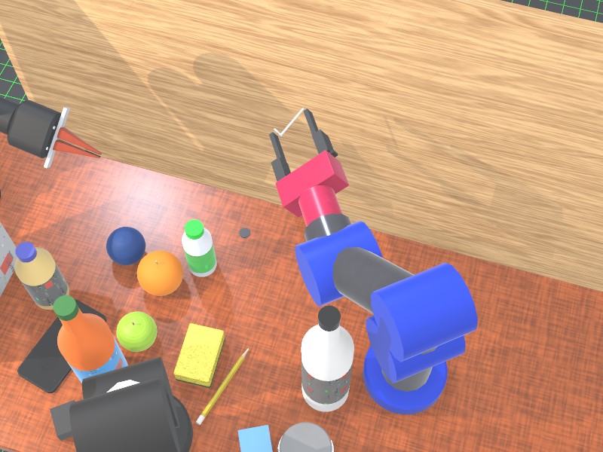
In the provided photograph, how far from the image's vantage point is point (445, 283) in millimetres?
1173

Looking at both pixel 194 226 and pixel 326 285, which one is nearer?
pixel 326 285

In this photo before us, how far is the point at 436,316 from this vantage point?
45.60 inches

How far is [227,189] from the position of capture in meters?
2.13

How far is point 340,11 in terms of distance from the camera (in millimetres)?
1478

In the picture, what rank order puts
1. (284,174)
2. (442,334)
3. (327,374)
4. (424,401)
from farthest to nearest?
(284,174)
(424,401)
(327,374)
(442,334)

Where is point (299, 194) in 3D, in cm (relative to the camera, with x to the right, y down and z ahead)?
(-0.3, -5.1, 145.3)

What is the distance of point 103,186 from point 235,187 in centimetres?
53.5

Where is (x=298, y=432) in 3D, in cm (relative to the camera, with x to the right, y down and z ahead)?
(-0.4, 29.9, 128.3)

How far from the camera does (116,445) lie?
1.04 metres

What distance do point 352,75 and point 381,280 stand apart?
514 mm

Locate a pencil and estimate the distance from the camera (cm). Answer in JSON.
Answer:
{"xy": [221, 389], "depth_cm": 142.4}

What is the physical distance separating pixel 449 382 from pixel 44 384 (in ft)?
2.15

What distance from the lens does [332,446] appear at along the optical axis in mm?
1291

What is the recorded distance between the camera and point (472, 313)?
46.15 inches

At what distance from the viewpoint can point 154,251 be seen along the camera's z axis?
1.49m

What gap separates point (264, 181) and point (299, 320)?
61.9 centimetres

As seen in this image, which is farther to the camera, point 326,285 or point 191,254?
point 191,254
